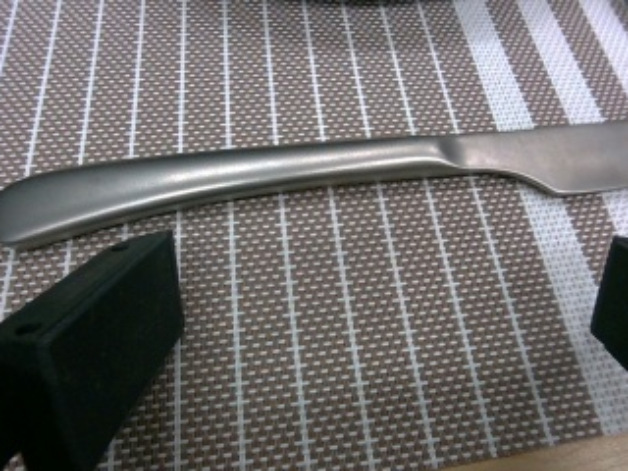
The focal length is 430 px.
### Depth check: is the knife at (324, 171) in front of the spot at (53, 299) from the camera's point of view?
No.

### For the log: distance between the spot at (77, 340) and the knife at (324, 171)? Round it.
About 7 cm.

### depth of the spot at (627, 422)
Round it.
About 9 cm.

